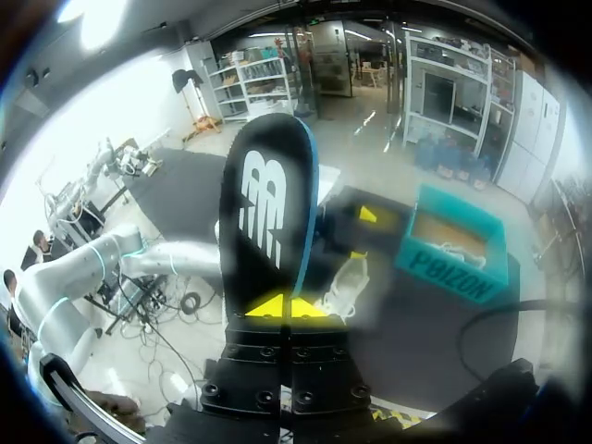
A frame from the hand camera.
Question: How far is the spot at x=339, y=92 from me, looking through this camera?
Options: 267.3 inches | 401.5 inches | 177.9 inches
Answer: 177.9 inches

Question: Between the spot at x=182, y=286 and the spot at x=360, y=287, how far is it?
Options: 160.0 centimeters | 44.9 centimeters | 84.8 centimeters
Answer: 160.0 centimeters

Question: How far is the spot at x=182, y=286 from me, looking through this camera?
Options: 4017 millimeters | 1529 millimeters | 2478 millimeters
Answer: 1529 millimeters

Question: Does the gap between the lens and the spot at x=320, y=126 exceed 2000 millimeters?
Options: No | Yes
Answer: Yes

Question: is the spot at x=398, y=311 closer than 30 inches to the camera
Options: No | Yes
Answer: Yes

